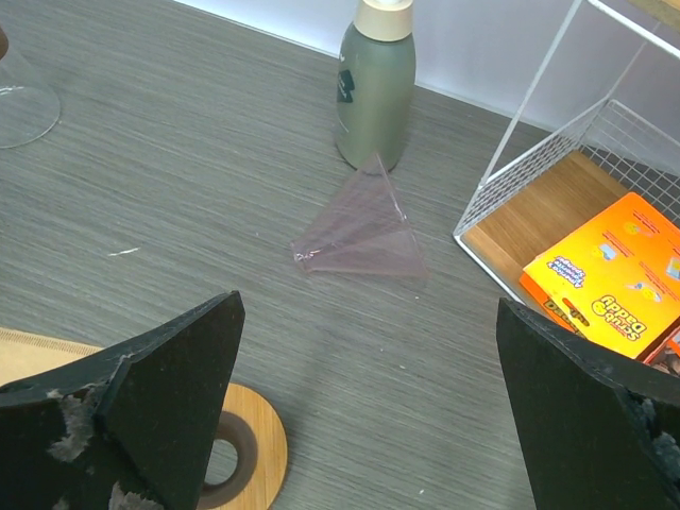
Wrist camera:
Q: From the camera, how far is the point at 389,168? Roughly is fine.
A: Depth: 465 mm.
Q: The point at 315,447 and the point at 628,118: which of them is farther from the lens?
A: Probably the point at 628,118.
Q: Who's farther from the camera here, the point at 370,455 or the point at 653,103?
A: The point at 653,103 is further away.
Q: Could you estimate how far the point at 259,250 is from the camera? Roughly is fine.
A: 417 mm or so.
Q: What's the 3D distance the point at 628,118 to the point at 315,447? Roughly is fine.
A: It comes to 458 mm.
Q: At what distance from the camera does the point at 533,164 appear? Roughly is fine.
A: The camera is 439 mm from the point at 533,164.
